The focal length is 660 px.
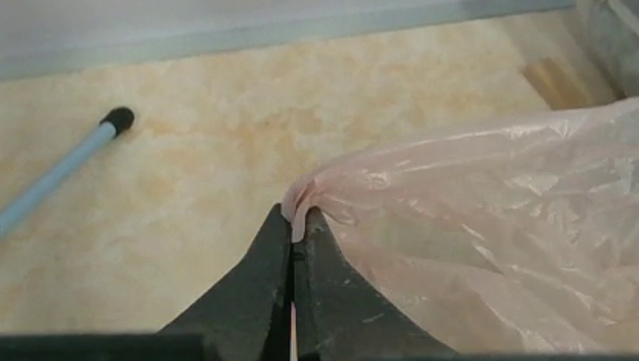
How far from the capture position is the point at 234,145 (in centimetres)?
53.2

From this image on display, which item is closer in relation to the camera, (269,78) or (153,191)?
(153,191)

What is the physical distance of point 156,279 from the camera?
1.550ft

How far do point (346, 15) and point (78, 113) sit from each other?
26.1 centimetres

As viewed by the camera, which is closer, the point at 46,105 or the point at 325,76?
the point at 46,105

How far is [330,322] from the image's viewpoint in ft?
0.276

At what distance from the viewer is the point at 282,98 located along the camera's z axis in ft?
1.844

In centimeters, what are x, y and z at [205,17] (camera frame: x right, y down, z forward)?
(-10.1, -14.4, 57.0)

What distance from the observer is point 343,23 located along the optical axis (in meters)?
0.612

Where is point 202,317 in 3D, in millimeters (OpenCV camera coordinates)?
(-15, 18, 86)

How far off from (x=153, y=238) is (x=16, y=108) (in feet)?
0.507

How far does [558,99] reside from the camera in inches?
24.20

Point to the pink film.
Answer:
(615, 214)

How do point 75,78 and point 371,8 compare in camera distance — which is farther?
point 371,8

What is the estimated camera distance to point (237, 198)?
51.3 centimetres

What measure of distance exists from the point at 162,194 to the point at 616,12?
40.2cm

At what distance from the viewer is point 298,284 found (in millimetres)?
104

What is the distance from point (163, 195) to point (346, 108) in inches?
6.86
